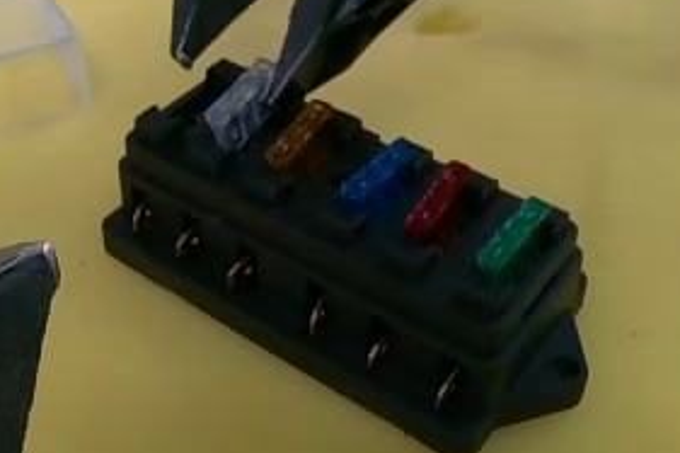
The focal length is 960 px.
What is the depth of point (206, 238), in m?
0.19
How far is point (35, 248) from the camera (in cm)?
10.1
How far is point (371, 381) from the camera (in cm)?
17.2
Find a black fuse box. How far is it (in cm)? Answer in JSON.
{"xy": [451, 345], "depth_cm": 16.2}
